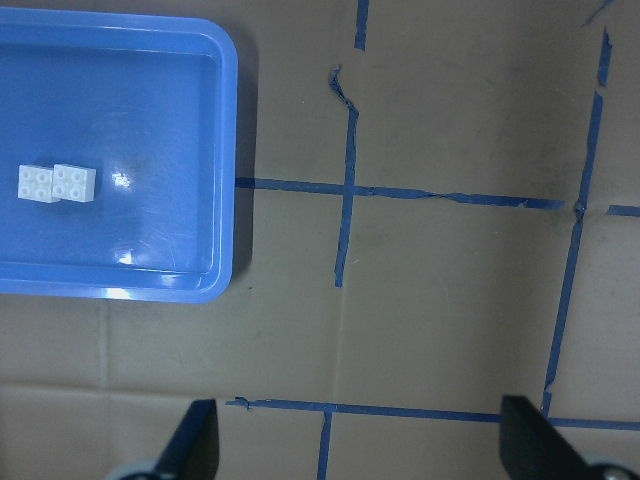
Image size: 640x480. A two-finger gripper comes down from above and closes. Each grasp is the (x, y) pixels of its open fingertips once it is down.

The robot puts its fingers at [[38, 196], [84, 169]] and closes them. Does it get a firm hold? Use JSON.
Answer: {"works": false, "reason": "too_narrow"}

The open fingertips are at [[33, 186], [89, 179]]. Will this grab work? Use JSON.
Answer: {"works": false, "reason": "too_narrow"}

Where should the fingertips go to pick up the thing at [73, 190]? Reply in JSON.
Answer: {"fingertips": [[58, 154], [64, 211]]}

